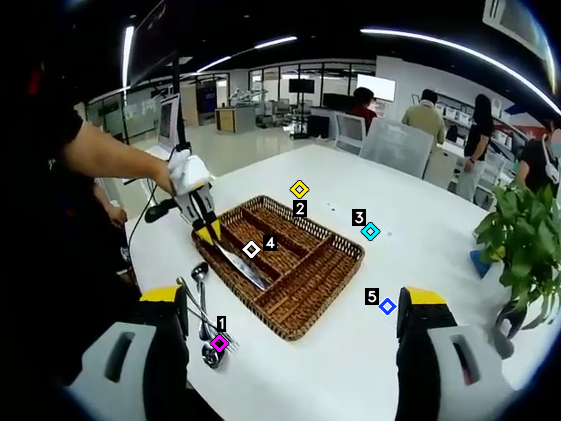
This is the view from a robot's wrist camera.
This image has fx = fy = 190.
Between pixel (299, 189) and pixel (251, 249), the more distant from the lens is pixel (299, 189).
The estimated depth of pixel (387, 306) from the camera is 0.31 m.
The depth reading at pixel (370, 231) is 0.50 m.
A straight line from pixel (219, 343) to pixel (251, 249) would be 0.21 m long.
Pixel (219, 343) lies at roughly 0.25 m from the camera.
